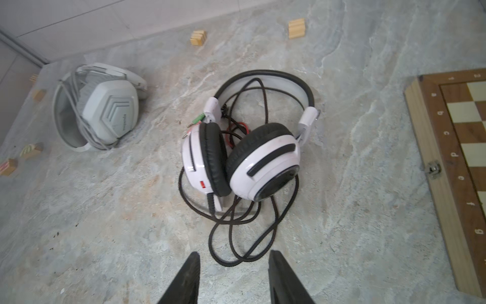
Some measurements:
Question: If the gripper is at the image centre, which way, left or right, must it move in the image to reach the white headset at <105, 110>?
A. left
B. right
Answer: A.

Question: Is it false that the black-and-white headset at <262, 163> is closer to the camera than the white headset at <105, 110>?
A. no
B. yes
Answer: A.

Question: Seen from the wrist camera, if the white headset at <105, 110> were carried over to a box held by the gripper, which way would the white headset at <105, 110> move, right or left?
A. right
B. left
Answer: A.

